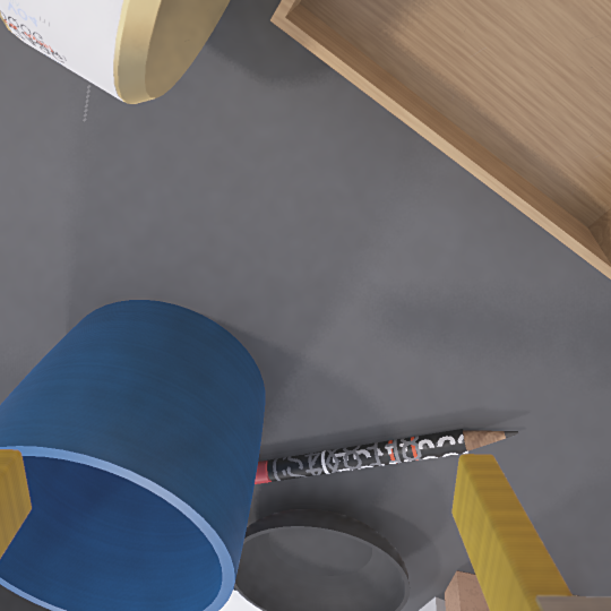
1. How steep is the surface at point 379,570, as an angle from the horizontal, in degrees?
32°
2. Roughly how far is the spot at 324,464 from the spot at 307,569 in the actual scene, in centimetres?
10 cm
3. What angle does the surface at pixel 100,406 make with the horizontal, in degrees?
89°
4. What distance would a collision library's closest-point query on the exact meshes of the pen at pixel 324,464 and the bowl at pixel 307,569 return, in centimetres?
2 cm
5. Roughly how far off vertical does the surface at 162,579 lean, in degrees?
1°
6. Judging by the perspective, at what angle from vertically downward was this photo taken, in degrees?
35°
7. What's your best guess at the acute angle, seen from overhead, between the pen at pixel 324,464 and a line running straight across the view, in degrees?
21°
